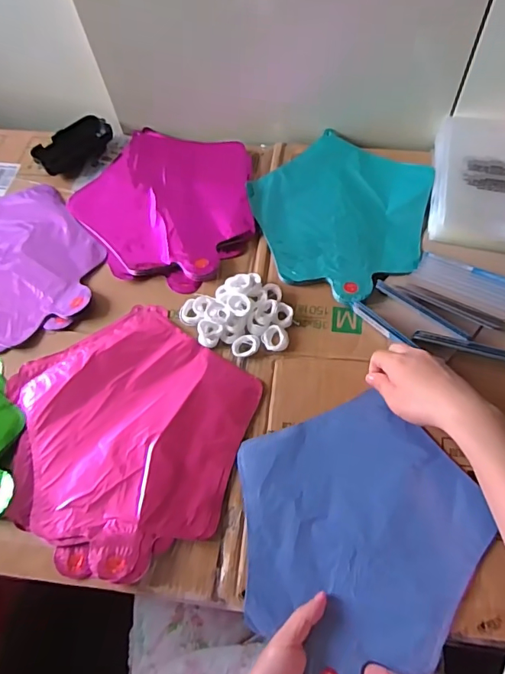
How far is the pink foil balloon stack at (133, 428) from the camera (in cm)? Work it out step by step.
Edge pixels: (135, 308), (133, 583)
Actual span ≈ 27.5 cm
Span in the image = √((135 - 133)² + (583 - 308)²) = 275 px
Focal length ≈ 470 px
Depth = focal length · actual span / span in the image = 470 · 27.5 / 275 = 47.0 cm
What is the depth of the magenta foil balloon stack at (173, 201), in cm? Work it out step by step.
Edge pixels: (68, 208), (250, 208)
Actual span ≈ 23.4 cm
Span in the image = 250 - 68 = 182 px
Depth = focal length · actual span / span in the image = 470 · 23.4 / 182 = 60.4 cm
